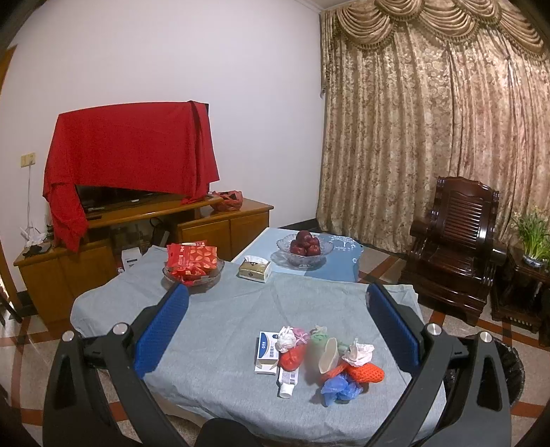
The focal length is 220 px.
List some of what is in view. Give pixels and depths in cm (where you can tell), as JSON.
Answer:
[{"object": "cloth", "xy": [213, 346], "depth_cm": 52.2}, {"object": "orange net", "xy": [364, 374]}, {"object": "trash", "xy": [328, 357], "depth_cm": 40.3}, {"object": "tube", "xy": [288, 376], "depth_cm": 43.0}, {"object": "white box", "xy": [266, 351], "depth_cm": 48.5}, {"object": "blue bag", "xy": [338, 387], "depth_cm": 34.4}]

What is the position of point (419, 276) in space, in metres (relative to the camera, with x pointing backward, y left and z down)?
(-1.350, -1.096, 0.400)

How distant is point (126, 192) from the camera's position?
1.211m

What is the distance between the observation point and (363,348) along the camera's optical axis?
0.413m

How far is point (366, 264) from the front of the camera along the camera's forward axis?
203.8cm

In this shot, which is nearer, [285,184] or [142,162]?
[142,162]

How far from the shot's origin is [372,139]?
2256 millimetres

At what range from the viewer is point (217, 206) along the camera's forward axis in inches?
65.01

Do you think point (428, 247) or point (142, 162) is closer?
point (142, 162)

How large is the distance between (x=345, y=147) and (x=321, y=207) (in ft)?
2.914

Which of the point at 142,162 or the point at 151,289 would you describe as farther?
the point at 142,162

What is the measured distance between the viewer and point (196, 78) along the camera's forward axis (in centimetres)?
148.9

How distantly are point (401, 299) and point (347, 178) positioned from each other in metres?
2.154

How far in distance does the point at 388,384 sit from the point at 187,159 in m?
1.556

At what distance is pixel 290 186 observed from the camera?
258.4cm

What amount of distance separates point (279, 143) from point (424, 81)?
1862mm

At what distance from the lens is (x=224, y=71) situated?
1631 millimetres

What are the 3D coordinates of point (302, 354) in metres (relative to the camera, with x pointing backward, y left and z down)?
(-0.469, -0.067, 0.326)
